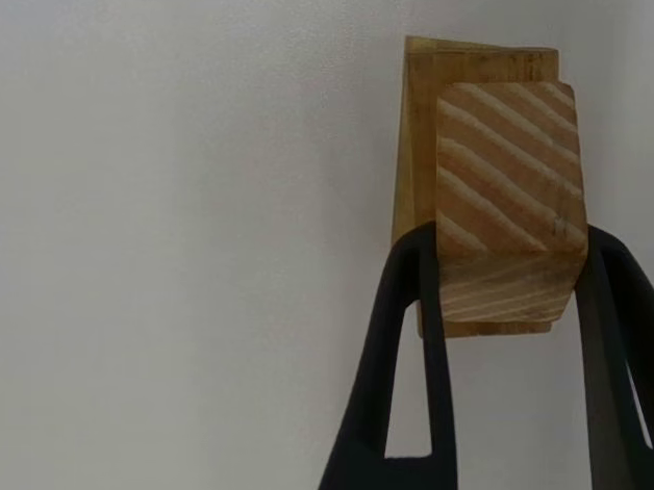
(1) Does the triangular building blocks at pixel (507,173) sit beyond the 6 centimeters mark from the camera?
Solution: yes
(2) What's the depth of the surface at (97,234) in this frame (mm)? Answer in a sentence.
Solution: From the viewpoint of this photo, the surface at (97,234) is 191 millimeters away.
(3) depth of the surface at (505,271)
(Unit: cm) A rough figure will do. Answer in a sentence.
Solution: From the viewpoint of this photo, the surface at (505,271) is 11 centimeters away.
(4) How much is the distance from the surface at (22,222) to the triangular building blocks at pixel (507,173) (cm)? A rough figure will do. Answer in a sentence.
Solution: The vector from the surface at (22,222) to the triangular building blocks at pixel (507,173) has a length of 13 centimeters.
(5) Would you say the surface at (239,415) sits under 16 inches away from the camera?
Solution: yes
